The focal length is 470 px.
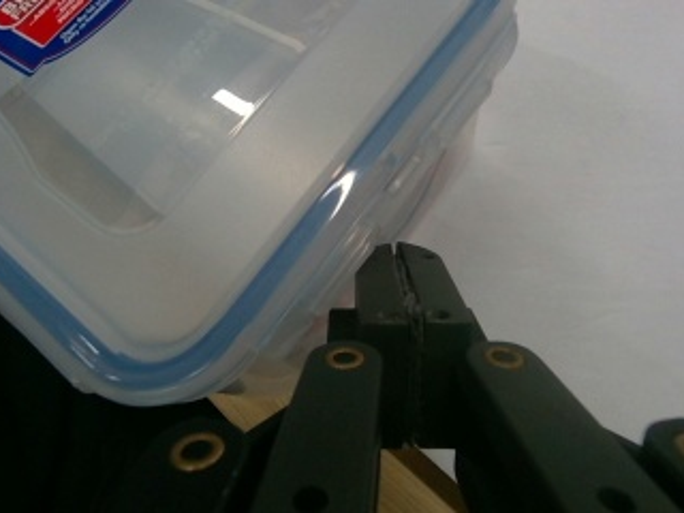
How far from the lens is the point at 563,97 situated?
160mm

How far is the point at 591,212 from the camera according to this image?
142 millimetres

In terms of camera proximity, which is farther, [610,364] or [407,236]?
[407,236]

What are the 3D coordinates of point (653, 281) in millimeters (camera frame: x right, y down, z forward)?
(90, 7, 132)

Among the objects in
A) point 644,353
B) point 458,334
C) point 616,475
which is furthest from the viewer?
point 644,353

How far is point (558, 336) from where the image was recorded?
5.16 inches

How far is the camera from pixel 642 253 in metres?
0.135

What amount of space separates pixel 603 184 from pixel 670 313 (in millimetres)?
43

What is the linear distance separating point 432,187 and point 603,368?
0.245ft

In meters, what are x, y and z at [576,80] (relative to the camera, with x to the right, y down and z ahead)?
(0.083, -0.062, 0.161)

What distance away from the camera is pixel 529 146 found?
155 millimetres

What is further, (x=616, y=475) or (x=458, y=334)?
(x=458, y=334)

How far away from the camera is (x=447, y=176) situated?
15.6 cm

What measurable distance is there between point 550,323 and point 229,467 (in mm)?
109

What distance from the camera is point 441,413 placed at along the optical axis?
76 mm

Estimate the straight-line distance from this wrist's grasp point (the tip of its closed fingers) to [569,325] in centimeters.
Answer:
5.9

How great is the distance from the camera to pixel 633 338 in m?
0.127

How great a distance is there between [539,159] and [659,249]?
1.77 inches

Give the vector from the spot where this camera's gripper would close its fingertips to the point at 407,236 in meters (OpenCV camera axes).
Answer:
(0.009, -0.013, 0.039)

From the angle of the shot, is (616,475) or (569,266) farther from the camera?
(569,266)

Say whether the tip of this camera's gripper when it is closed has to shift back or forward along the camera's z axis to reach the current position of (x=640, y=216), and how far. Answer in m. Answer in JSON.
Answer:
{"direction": "forward", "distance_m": 0.027}

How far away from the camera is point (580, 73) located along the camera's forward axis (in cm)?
16.2

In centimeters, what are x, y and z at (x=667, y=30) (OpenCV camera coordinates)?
(11.7, -8.1, 16.2)

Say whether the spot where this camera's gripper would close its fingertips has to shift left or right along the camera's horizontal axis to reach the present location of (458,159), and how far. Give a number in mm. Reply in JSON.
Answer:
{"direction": "right", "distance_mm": 28}

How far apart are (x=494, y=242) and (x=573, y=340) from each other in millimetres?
37

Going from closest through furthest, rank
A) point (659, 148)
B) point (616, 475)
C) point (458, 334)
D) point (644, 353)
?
1. point (616, 475)
2. point (458, 334)
3. point (644, 353)
4. point (659, 148)
